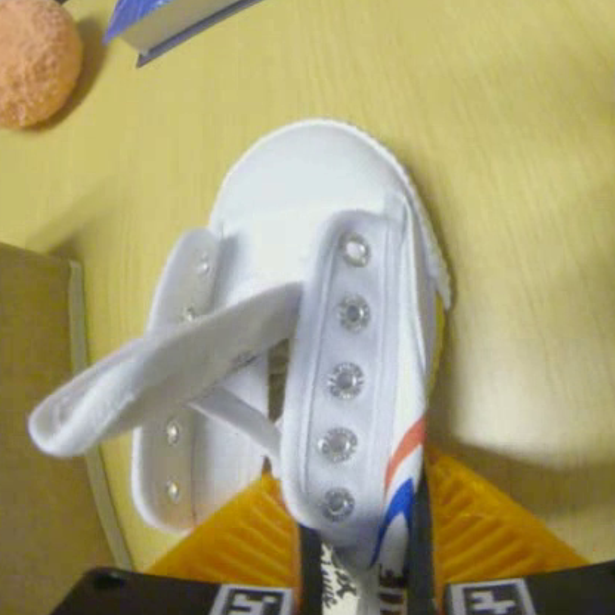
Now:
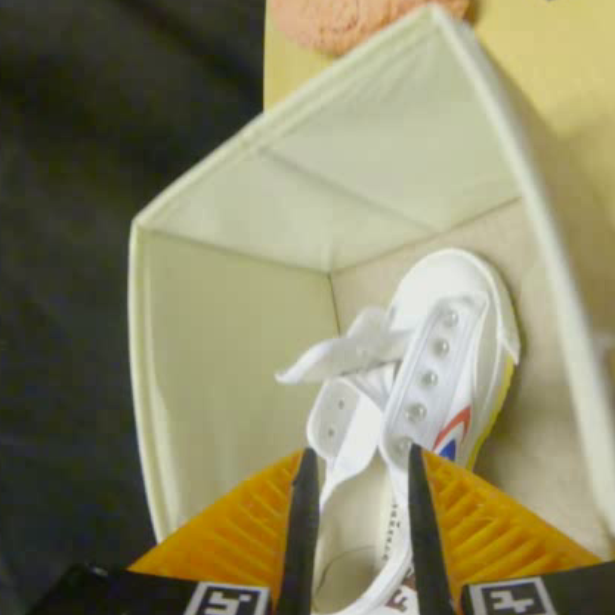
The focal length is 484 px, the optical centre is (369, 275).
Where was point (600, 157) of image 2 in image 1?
[97, 250]
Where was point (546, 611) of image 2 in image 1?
on the gripper
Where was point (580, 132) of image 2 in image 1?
[93, 221]
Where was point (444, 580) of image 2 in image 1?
on the gripper
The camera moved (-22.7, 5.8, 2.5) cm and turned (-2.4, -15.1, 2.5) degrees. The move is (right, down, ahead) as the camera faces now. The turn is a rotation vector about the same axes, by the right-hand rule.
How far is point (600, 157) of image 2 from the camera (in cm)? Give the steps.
Same point in image 1: (97, 250)
Lens distortion: too large to triangulate
Estimated depth ≈ 25.9 cm
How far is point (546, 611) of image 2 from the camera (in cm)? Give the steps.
Same point in image 1: it moves with the camera, so can't triangulate
Estimated depth ≈ 5.8 cm
